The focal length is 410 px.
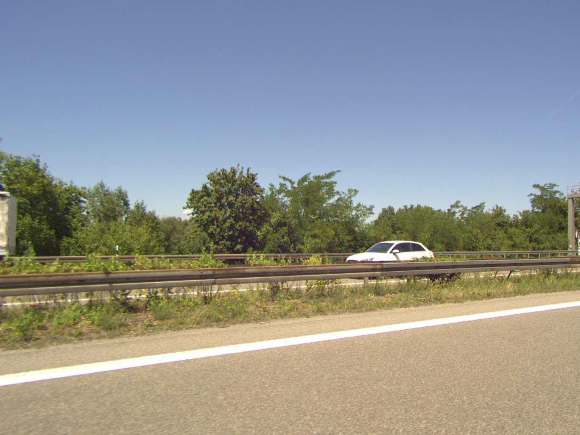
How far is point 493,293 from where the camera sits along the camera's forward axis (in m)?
9.66

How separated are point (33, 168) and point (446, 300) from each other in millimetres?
27672

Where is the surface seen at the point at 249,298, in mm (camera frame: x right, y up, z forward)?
(-768, -1488, 7749)

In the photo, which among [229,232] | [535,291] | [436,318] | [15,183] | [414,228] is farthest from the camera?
[414,228]

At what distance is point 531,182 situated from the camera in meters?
52.0

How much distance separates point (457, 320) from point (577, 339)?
5.52ft

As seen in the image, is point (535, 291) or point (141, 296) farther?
point (535, 291)

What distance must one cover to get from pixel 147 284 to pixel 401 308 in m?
4.59

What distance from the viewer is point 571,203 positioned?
55252 mm

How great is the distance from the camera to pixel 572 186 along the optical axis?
54.6m

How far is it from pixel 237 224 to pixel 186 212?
18.4 ft

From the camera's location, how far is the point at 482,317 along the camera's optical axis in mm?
6893

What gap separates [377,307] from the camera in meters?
7.78

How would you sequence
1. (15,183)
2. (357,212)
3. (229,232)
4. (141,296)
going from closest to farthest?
(141,296) → (15,183) → (229,232) → (357,212)

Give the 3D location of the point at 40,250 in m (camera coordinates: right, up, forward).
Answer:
(-10.31, -1.30, 17.38)

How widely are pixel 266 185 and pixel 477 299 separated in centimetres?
2863

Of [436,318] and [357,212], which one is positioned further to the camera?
[357,212]

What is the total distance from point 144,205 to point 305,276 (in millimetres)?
28775

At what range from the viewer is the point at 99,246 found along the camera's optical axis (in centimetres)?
3045

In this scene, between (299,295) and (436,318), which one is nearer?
(436,318)

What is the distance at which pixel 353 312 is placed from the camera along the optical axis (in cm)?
732

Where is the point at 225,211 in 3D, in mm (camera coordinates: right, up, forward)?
(-4869, 404, 31334)

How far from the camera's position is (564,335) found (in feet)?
18.6
